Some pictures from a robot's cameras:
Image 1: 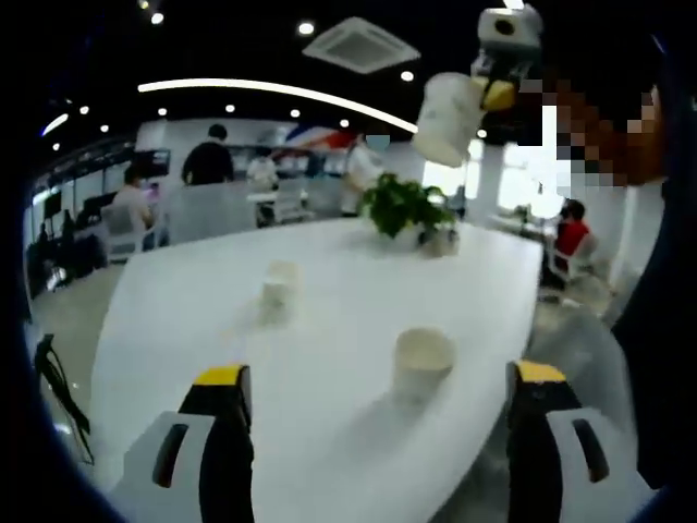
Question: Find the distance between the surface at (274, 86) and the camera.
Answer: around 254.0cm

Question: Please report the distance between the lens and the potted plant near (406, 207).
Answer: around 82.8cm

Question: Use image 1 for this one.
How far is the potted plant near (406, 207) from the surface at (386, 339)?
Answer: around 55.8cm

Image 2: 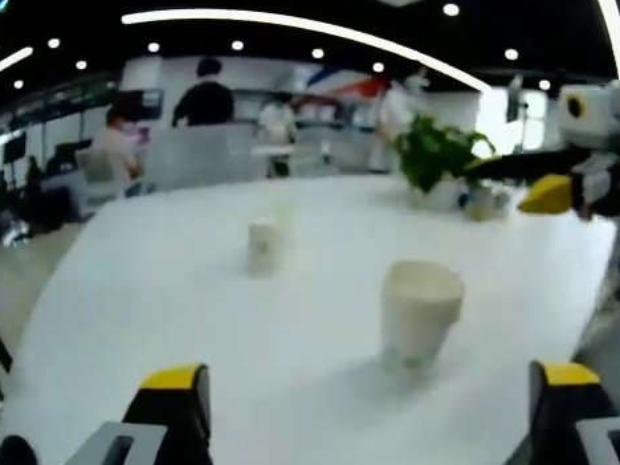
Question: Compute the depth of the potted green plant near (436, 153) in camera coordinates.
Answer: around 71.7cm

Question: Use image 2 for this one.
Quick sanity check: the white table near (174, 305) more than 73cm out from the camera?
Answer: no

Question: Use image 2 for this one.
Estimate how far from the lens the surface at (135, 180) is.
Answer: around 193.7cm

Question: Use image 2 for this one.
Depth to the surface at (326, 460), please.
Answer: around 16.0cm

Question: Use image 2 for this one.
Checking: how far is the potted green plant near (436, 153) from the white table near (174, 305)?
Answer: around 72.9cm

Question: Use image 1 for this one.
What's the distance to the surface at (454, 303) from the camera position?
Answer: around 55.2cm

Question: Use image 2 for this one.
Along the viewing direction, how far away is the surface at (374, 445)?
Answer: around 17.0cm

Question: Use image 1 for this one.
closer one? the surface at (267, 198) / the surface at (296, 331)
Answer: the surface at (296, 331)

